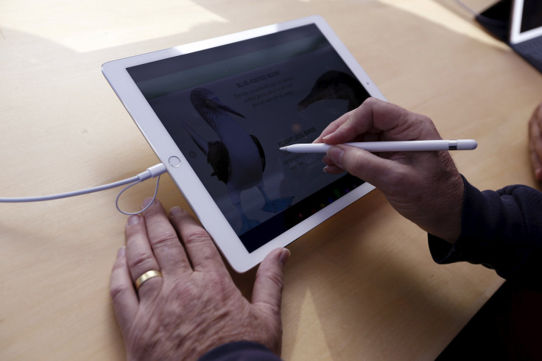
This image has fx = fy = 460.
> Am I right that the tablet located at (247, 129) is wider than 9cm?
yes
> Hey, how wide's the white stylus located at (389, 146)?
around 0.8cm
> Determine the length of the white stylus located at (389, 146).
around 17.5cm
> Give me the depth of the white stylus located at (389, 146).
around 40.9cm
